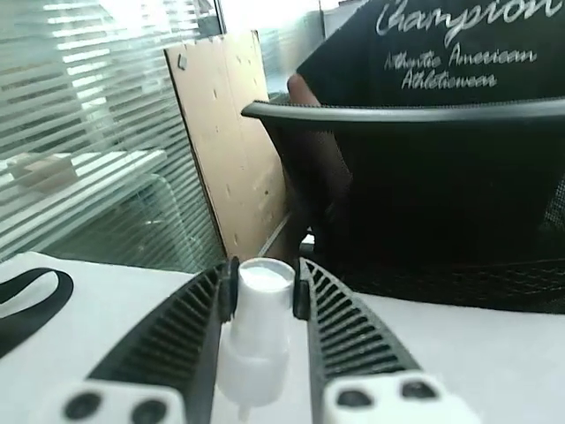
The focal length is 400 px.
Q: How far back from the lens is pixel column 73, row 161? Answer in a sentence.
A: The range from the camera to pixel column 73, row 161 is 0.809 m.
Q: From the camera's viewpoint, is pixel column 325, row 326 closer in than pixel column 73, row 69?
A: Yes.
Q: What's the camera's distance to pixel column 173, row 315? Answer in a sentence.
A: The estimated depth of pixel column 173, row 315 from the camera is 0.102 m.
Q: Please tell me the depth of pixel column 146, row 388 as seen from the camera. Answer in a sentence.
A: Pixel column 146, row 388 appears at a camera distance of 0.075 m.
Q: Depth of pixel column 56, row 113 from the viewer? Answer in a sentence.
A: From the lens, pixel column 56, row 113 is about 0.775 m away.
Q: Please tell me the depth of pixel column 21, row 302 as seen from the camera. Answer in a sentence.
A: The camera is separated from pixel column 21, row 302 by 0.523 m.
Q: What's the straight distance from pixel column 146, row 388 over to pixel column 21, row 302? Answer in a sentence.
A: The actual distance between pixel column 146, row 388 and pixel column 21, row 302 is close to 0.560 m.
